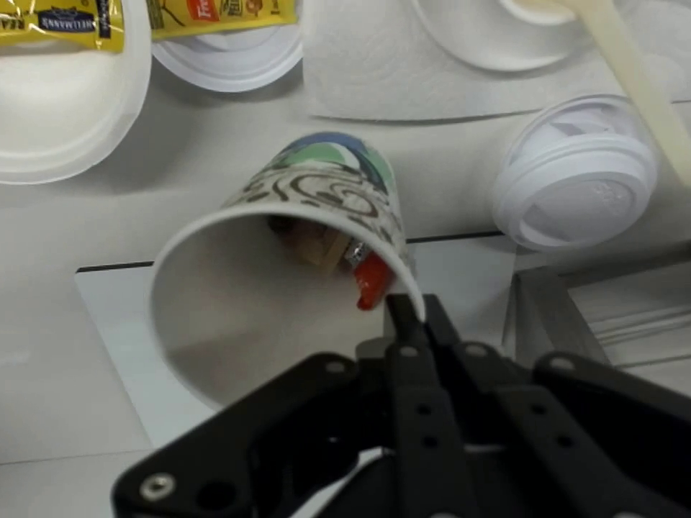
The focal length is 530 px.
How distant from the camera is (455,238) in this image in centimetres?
36.0

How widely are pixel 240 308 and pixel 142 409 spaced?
29.9 cm

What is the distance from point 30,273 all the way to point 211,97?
0.187m

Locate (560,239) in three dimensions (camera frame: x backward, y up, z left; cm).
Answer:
(-33.6, 1.2, -13.3)

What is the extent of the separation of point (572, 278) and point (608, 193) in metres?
0.092

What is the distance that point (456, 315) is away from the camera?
39.9cm

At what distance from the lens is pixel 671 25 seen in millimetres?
279

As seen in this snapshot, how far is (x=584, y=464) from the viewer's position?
0.275 ft

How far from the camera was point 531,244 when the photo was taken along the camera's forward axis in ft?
1.114

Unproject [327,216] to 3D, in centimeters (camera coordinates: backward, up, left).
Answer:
(-14.4, 1.2, 0.5)

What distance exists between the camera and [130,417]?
1.493 ft

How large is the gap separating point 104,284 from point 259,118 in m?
0.167

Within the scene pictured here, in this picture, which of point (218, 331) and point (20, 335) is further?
point (20, 335)

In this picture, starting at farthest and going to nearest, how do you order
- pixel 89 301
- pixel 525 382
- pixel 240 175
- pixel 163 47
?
pixel 89 301, pixel 240 175, pixel 163 47, pixel 525 382

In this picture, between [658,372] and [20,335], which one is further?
[20,335]

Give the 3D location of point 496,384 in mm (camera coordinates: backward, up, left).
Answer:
(-111, -26, -31)

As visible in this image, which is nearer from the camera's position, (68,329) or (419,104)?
(419,104)

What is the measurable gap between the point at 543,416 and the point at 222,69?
241mm

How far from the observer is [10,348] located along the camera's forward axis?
39.8 centimetres

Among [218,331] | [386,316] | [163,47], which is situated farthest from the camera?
[163,47]

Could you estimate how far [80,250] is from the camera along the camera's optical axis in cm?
34.8

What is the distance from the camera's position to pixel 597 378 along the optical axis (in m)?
0.117

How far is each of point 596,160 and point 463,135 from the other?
0.073 metres
